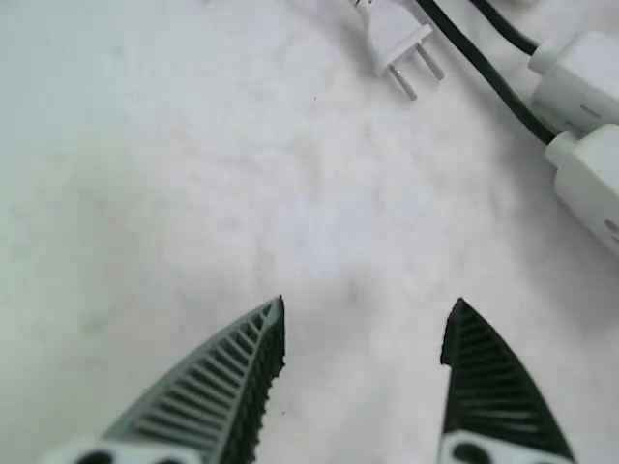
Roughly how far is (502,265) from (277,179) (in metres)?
0.083

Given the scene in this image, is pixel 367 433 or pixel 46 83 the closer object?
pixel 367 433

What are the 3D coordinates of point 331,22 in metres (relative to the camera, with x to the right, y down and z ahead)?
(0.012, -0.078, 0.168)

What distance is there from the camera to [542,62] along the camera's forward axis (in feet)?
0.433

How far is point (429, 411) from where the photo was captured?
0.465 ft

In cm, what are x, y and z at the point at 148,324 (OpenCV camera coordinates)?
(-5.6, 3.6, 16.3)

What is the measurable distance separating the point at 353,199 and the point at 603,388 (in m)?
0.097

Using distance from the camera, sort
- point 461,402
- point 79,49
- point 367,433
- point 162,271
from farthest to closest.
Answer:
1. point 79,49
2. point 162,271
3. point 367,433
4. point 461,402

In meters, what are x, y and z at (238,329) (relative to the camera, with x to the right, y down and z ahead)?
(-0.016, 0.026, 0.112)

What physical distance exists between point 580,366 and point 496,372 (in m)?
0.060

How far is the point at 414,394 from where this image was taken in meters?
0.143

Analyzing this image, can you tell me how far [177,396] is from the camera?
0.091 metres

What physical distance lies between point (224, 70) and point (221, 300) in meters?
0.090

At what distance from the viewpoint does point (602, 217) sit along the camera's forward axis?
5.15 inches

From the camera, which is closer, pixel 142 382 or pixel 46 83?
pixel 142 382

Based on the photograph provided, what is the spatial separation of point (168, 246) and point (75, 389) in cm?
6.3

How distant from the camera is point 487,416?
0.288 feet

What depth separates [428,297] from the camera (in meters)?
0.147

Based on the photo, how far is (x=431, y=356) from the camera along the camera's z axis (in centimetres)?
14.4

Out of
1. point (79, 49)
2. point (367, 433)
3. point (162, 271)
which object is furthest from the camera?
point (79, 49)

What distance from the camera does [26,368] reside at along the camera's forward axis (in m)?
0.171

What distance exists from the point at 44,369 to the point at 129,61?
5.00 inches

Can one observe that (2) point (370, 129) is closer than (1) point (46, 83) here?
Yes
